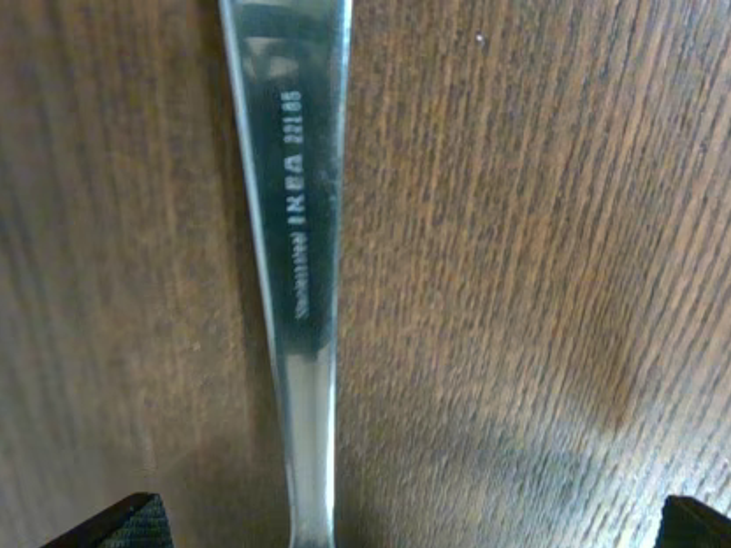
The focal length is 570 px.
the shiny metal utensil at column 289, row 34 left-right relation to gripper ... left
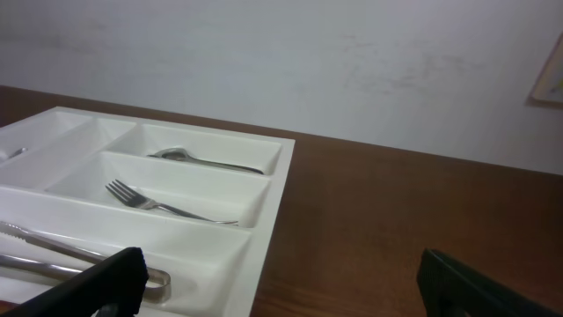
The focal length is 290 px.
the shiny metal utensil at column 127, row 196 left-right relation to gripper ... left
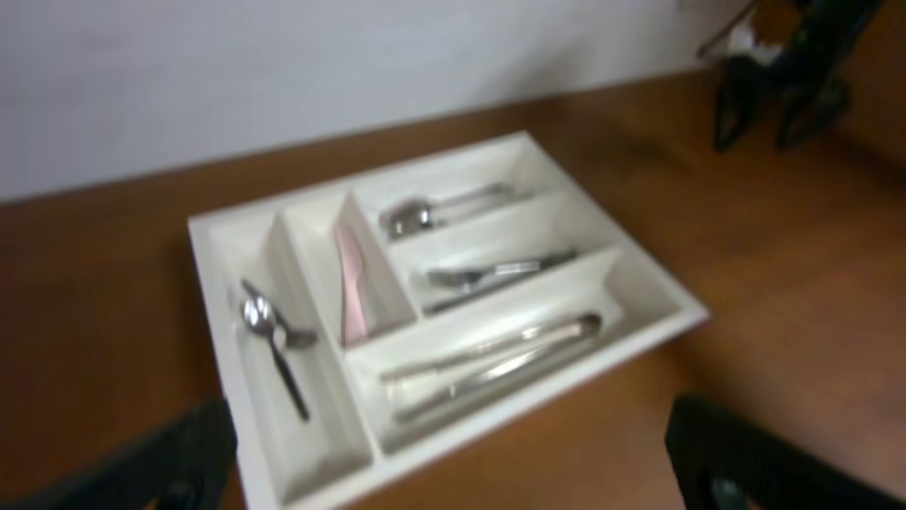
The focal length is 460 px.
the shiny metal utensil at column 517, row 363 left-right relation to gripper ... right
